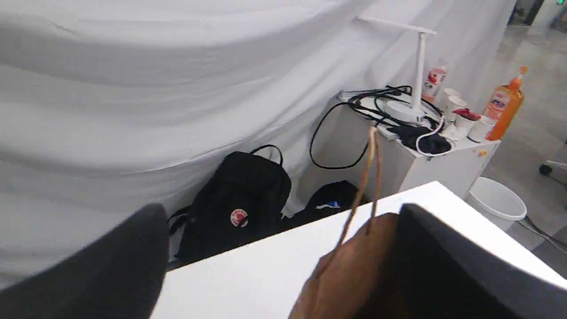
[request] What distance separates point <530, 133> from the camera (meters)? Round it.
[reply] about 3.5 m
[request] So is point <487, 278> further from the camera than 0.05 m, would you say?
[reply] yes
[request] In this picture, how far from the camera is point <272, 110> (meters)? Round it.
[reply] about 1.4 m
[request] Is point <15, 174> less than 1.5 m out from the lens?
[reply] yes
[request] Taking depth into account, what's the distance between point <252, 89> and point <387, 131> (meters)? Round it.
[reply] about 0.5 m
